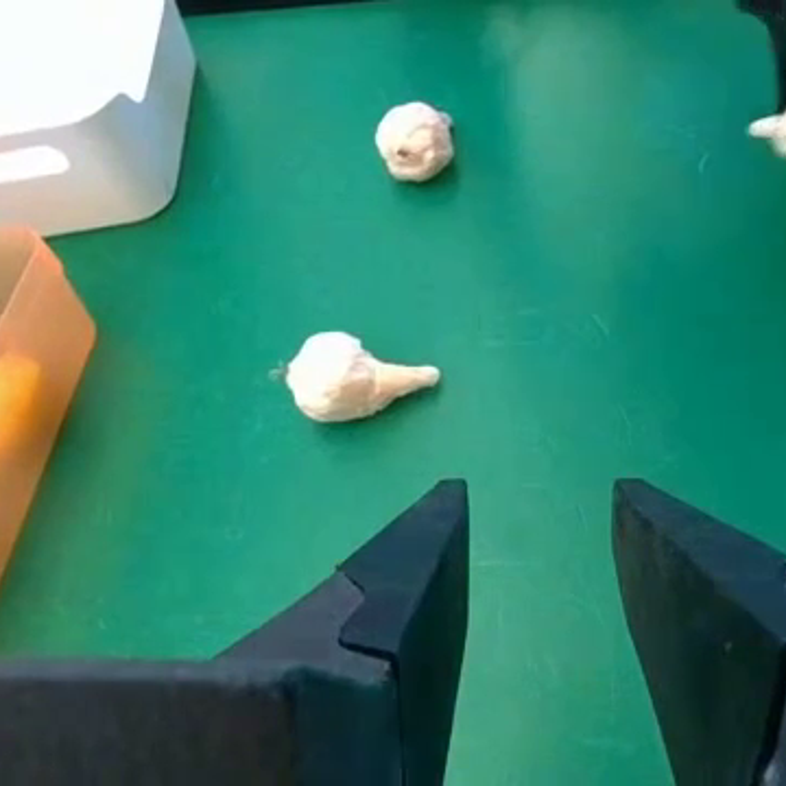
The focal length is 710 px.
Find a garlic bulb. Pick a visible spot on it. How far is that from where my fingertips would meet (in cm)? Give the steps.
Where the fingertips would meet: pixel (540, 524), depth: about 11.0 cm
Garlic bulb: pixel (341, 383), depth: about 33.0 cm
Ahead = object depth - fingertip depth = 33.0 - 11.0 = 22.0 cm
Right of the fingertips: about -7.2 cm
Down from the fingertips: about -2.7 cm
Straight-line distance = sqrt(ahead^2 + right^2 + down^2) = sqrt(22.0^2 + (-7.2)^2 + (-2.7)^2) = 23.3 cm
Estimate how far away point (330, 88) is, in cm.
49.4
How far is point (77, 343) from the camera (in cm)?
38.5
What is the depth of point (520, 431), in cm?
34.2
